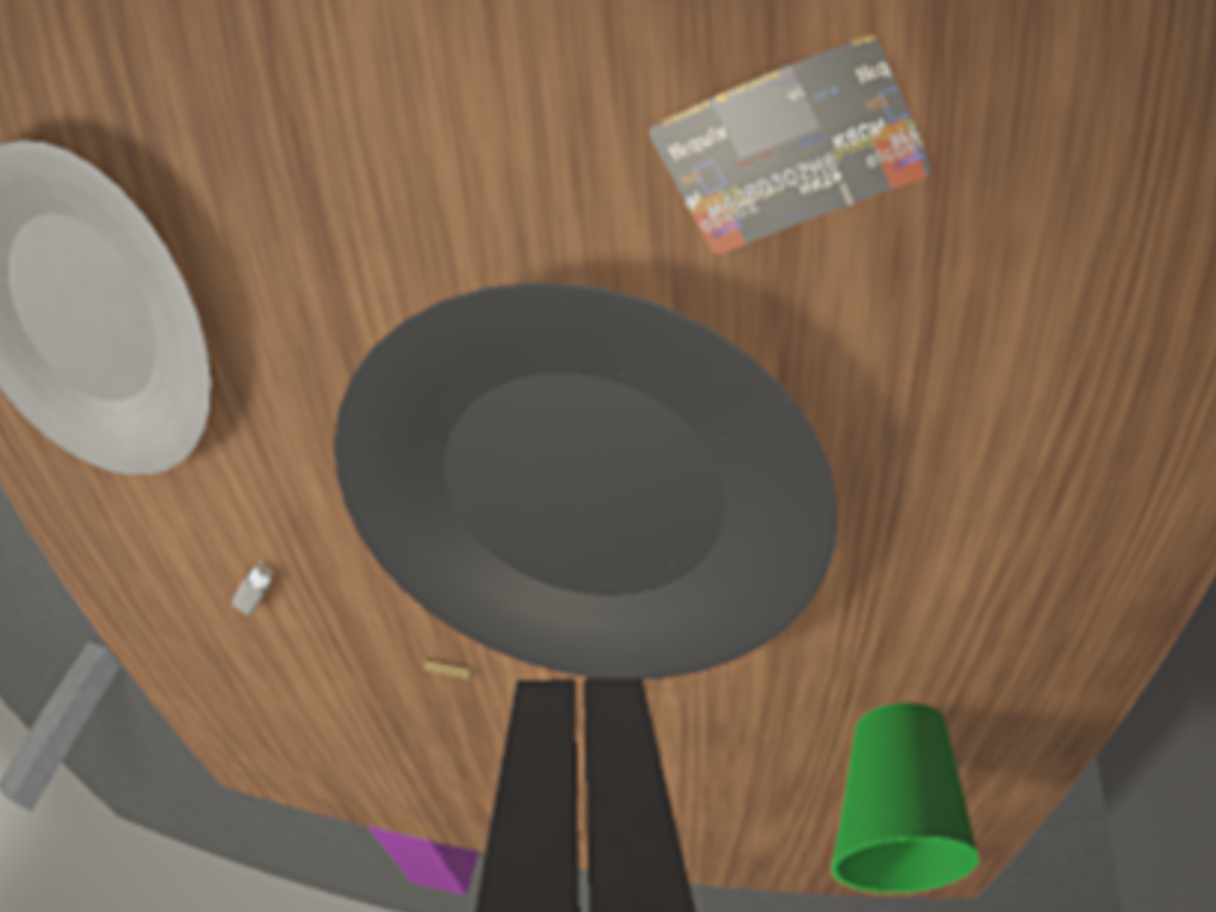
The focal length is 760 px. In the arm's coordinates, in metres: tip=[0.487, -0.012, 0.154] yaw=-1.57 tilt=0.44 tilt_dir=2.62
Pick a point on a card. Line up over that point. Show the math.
Card: at (794, 144)
Spot straight below the gripper: (708, 199)
Error right in the picture ≈ 0.028 m
Error up in the picture ≈ 0.025 m
Picture right, in the arm's axes = (cos(yaw), sin(yaw)) = (cos(-1.57), sin(-1.57)) = (0.001, -1.000)
Picture up, in the arm's axes = (-sin(yaw), cos(yaw)) = (1.000, 0.001)
Move = error right × picture right + error up × picture up = 0.028 × (0.001, -1.000) + 0.025 × (1.000, 0.001) = (0.025, -0.028) m
New position = tip + move = (0.487, -0.012) + (0.025, -0.028) = (0.512, -0.040) m
Distance to move = √(0.025² + (-0.028)²) = 0.038 m
Lined up already (within 0.02 m)? 0.038 ≥ 0.02, so no
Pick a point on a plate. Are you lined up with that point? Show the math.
Plate: at (585, 481)
Spot straight below the gripper: (708, 199)
Error right in the picture ≈ -0.044 m
Error up in the picture ≈ -0.137 m
Picture right, in the arm's axes = (cos(yaw), sin(yaw)) = (cos(-1.57), sin(-1.57)) = (0.001, -1.000)
Picture up, in the arm's axes = (-sin(yaw), cos(yaw)) = (1.000, 0.001)
Move = error right × picture right + error up × picture up = -0.044 × (0.001, -1.000) + (-0.137) × (1.000, 0.001) = (-0.137, 0.044) m
New position = tip + move = (0.487, -0.012) + (-0.137, 0.044) = (0.350, 0.032) m
Distance to move = √((-0.137)² + 0.044²) = 0.144 m
Lined up (within 0.02 m)? 0.144 ≥ 0.02, so no
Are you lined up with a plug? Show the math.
Plug: at (251, 588)
Spot straight below the gripper: (708, 199)
Error right in the picture ≈ -0.265 m
Error up in the picture ≈ -0.257 m
Picture right, in the arm's axes = (cos(yaw), sin(yaw)) = (cos(-1.57), sin(-1.57)) = (0.001, -1.000)
Picture up, in the arm's axes = (-sin(yaw), cos(yaw)) = (1.000, 0.001)
Move = error right × picture right + error up × picture up = -0.265 × (0.001, -1.000) + (-0.257) × (1.000, 0.001) = (-0.257, 0.265) m
New position = tip + move = (0.487, -0.012) + (-0.257, 0.265) = (0.230, 0.253) m
Distance to move = √((-0.257)² + 0.265²) = 0.369 m
Lined up (within 0.02 m)? 0.369 ≥ 0.02, so no
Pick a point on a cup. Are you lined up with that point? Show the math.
Cup: at (904, 806)
Spot straight below the gripper: (708, 199)
Error right in the picture ≈ 0.142 m
Error up in the picture ≈ -0.269 m
Picture right, in the arm's axes = (cos(yaw), sin(yaw)) = (cos(-1.57), sin(-1.57)) = (0.001, -1.000)
Picture up, in the arm's axes = (-sin(yaw), cos(yaw)) = (1.000, 0.001)
Move = error right × picture right + error up × picture up = 0.142 × (0.001, -1.000) + (-0.269) × (1.000, 0.001) = (-0.269, -0.142) m
New position = tip + move = (0.487, -0.012) + (-0.269, -0.142) = (0.218, -0.154) m
Distance to move = √((-0.269)² + (-0.142)²) = 0.304 m
Lined up (within 0.02 m)? 0.304 ≥ 0.02, so no
